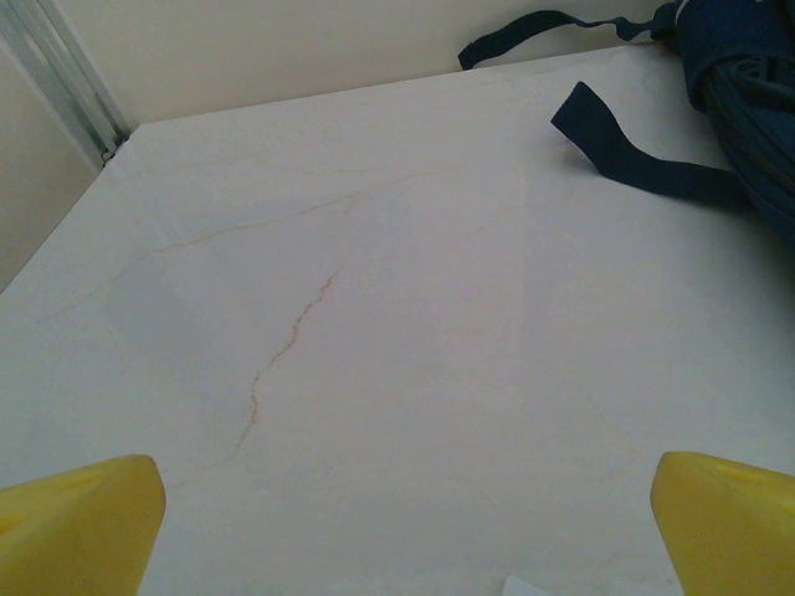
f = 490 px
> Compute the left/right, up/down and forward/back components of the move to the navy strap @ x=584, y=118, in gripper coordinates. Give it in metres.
right: 0.095 m, then up: 0.046 m, then forward: 0.202 m
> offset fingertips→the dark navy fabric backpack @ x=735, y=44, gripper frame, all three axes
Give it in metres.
right: 0.160 m, then up: 0.081 m, then forward: 0.196 m
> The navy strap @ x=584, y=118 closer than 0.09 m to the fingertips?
nope
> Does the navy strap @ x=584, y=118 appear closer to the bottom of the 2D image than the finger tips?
nope
